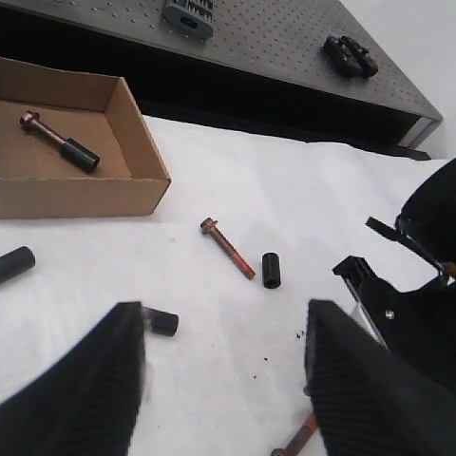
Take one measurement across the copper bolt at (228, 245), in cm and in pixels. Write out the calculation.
Real size ≈ 7.1 cm
Edges: (203, 220), (254, 271)
Apparent size = sqrt((254 - 203)^2 + (271 - 220)^2) = 72 px
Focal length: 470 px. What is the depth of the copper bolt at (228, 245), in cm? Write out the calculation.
Depth = focal length * real size / apparent size = 470 * 7.1 / 72 = 46.3 cm
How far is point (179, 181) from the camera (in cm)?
50.2
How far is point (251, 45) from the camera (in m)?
0.695
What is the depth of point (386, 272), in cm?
57.6
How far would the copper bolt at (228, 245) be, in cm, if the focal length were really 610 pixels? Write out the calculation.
Depth = focal length * real size / apparent size = 610 * 7.1 / 72 = 60.2 cm
